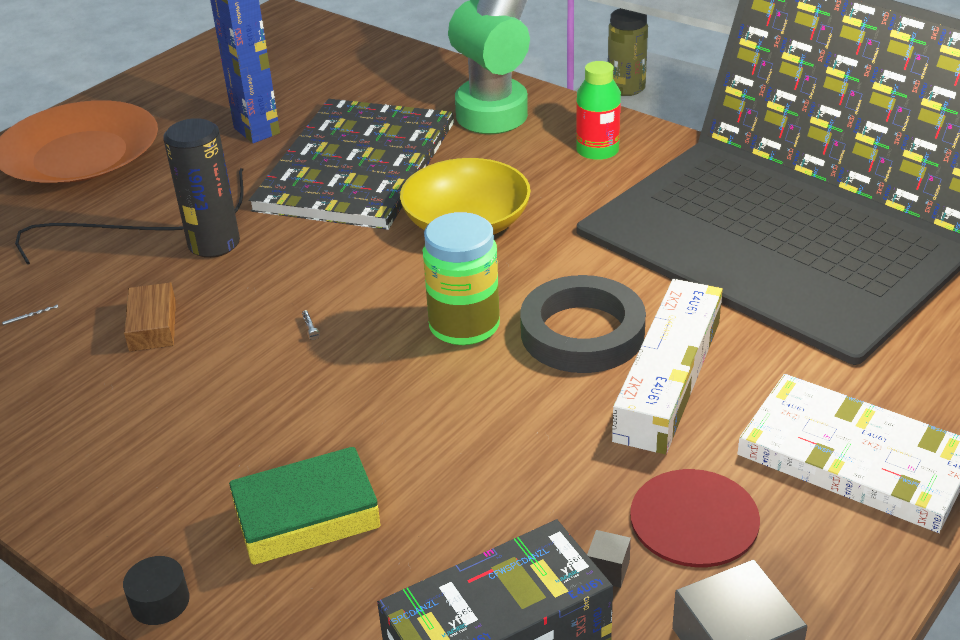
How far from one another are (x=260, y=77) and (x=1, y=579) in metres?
0.87

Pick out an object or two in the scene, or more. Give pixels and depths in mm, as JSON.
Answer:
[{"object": "bolt", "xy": [311, 329], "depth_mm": 1154}, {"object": "bowl", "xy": [466, 192], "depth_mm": 1332}]

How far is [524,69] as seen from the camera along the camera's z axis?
2975 mm

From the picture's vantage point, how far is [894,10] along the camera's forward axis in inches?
48.16

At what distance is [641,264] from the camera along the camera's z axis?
4.025 ft

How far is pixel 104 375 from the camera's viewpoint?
113.2 centimetres

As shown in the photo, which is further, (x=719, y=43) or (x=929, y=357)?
(x=719, y=43)

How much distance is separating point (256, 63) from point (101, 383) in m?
0.45

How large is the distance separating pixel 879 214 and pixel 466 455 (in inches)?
20.38

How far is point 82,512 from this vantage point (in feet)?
3.28

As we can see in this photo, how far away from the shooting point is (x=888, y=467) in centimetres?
97.3

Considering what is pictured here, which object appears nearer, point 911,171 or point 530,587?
point 530,587

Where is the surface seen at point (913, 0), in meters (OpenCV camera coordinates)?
(1.095, -0.807, 3.182)

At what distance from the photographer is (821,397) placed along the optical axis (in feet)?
3.41

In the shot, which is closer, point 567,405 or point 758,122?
point 567,405

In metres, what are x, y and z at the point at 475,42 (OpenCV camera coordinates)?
(-0.005, -0.304, 1.378)

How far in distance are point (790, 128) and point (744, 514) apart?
50.8cm

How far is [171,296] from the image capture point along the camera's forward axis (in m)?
1.19
